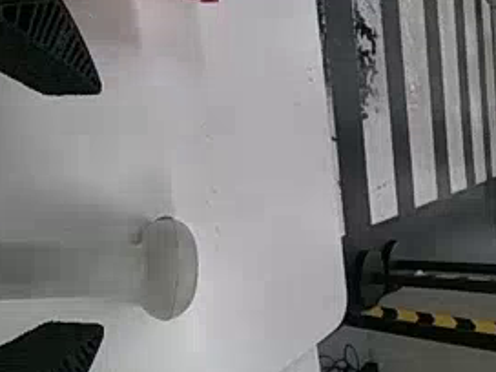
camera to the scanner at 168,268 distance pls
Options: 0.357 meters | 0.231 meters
0.231 meters

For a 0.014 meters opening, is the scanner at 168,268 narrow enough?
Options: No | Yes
No

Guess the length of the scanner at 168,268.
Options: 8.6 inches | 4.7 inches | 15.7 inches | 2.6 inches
2.6 inches

